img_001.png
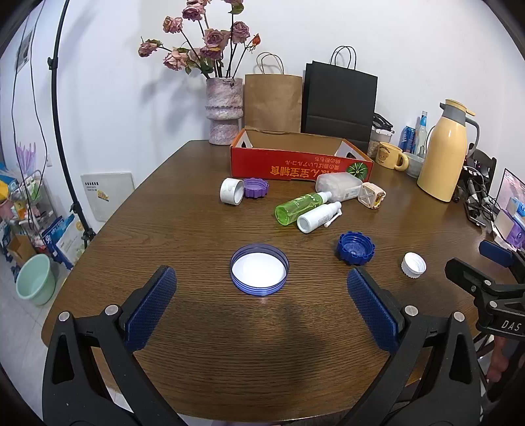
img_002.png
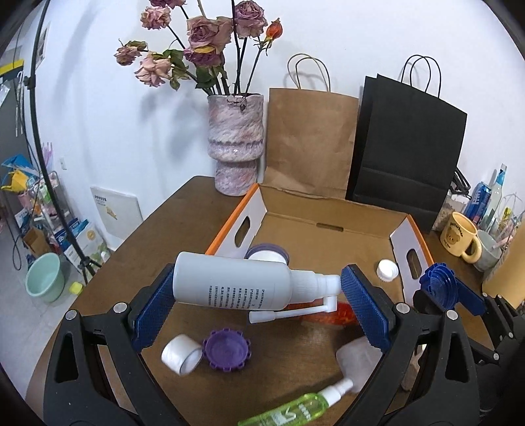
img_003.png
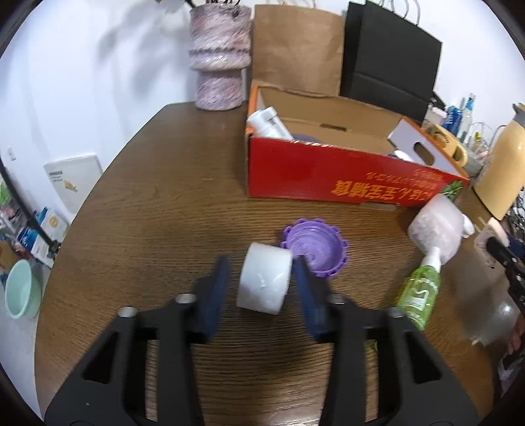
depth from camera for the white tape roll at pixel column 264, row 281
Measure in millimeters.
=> 103mm
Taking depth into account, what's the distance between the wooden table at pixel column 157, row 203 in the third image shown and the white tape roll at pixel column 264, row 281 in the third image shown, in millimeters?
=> 148mm
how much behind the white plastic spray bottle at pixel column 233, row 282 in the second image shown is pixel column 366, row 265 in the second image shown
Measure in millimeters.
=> 220mm
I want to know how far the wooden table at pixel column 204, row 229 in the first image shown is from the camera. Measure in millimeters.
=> 288mm
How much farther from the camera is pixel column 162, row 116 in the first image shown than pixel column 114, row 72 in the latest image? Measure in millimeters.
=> 345mm
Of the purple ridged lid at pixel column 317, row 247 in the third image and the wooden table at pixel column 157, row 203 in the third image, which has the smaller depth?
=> the purple ridged lid
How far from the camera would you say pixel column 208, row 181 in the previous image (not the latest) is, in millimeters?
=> 548mm
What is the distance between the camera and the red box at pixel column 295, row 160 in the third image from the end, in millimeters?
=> 414mm
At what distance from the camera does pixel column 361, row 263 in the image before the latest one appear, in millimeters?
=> 315mm
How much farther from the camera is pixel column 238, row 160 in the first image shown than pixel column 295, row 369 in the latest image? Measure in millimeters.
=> 321mm
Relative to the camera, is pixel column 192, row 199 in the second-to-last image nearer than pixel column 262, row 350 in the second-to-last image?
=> no
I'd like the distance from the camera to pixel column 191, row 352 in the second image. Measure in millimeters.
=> 153mm
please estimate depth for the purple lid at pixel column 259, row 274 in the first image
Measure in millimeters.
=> 224mm
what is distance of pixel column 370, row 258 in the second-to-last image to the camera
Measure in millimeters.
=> 325mm
